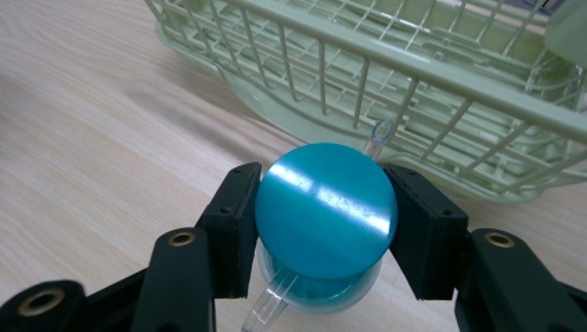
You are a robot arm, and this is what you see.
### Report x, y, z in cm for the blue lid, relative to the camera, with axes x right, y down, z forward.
[0.8, 1.0, 7.8]

